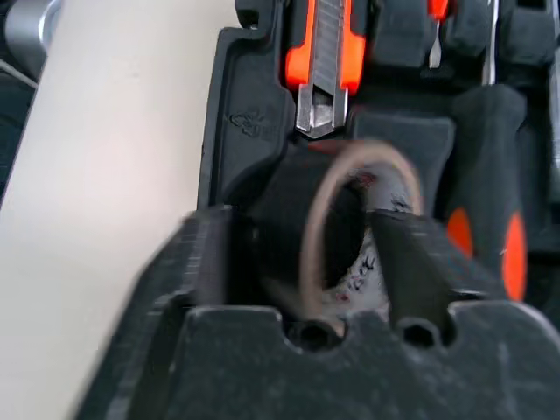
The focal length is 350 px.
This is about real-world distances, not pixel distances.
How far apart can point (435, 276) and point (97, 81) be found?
153mm

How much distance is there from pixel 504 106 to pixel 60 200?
168mm

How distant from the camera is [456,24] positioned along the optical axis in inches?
4.85

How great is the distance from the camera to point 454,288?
0.067 m

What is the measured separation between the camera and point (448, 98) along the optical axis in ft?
0.421

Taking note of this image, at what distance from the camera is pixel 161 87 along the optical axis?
0.149m

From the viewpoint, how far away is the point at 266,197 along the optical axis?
0.117 metres

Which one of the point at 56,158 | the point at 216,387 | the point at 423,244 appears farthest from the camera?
the point at 56,158

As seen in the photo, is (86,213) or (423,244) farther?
(86,213)

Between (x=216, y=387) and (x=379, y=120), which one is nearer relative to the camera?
(x=216, y=387)

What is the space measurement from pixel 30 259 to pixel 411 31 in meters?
0.169

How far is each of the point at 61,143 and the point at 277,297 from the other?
11.3 centimetres

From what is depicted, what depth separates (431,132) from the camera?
115 mm

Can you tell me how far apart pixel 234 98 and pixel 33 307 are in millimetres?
111

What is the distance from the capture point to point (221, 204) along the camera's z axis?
11.3cm

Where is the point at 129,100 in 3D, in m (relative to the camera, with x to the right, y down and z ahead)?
(-0.064, -0.045, 0.148)

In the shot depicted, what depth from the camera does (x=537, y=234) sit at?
117mm

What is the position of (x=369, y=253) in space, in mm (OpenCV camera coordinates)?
(30, 16, 114)

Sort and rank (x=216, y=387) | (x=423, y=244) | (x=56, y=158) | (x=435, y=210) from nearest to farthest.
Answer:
(x=216, y=387), (x=423, y=244), (x=435, y=210), (x=56, y=158)

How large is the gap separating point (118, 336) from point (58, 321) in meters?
0.090

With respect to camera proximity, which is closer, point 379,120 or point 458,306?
point 458,306

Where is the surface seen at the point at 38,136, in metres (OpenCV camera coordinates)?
(-0.102, -0.029, 0.145)

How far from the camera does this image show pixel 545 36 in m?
0.122
